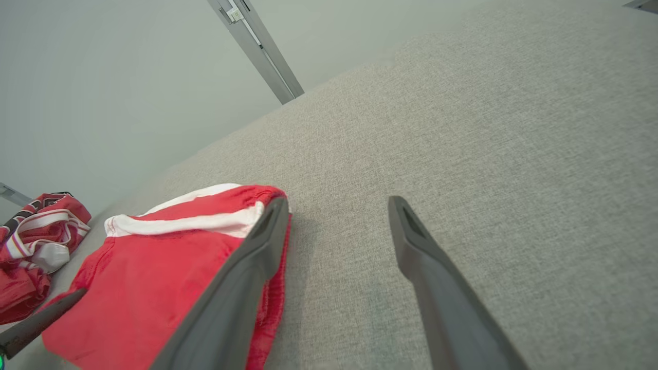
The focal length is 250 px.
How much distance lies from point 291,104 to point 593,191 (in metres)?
0.309

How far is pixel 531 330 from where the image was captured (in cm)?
9.9

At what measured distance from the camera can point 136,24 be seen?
47.7 cm

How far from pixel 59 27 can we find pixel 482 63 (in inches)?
28.80

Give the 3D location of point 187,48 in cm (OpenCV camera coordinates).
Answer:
(-29.4, -28.0, 51.8)

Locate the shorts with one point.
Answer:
[154,251]

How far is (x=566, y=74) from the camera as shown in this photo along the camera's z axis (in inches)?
6.53

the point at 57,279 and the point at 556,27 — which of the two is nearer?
the point at 556,27

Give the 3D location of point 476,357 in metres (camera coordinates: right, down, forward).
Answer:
(0.032, 0.038, 0.053)

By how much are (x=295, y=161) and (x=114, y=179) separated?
0.751m

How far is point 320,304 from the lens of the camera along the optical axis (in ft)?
0.475

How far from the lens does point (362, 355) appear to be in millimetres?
121

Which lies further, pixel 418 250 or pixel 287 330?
pixel 287 330

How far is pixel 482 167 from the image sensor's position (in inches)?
5.95

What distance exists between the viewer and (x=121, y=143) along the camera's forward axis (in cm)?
64.0

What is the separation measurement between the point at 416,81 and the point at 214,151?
27.7 centimetres

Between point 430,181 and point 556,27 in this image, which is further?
point 556,27

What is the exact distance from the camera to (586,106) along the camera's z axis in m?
0.145
